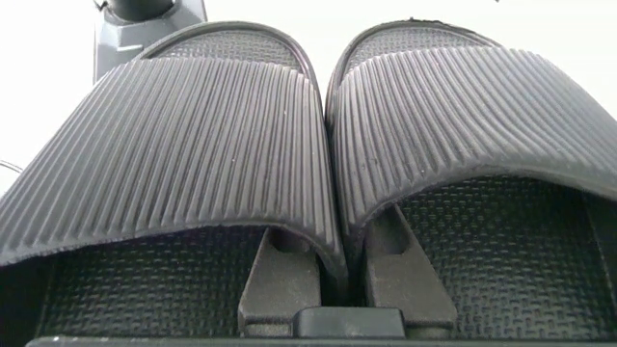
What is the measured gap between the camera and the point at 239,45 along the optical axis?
135 millimetres

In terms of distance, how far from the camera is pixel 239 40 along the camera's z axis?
0.451ft

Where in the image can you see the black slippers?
(193,135)
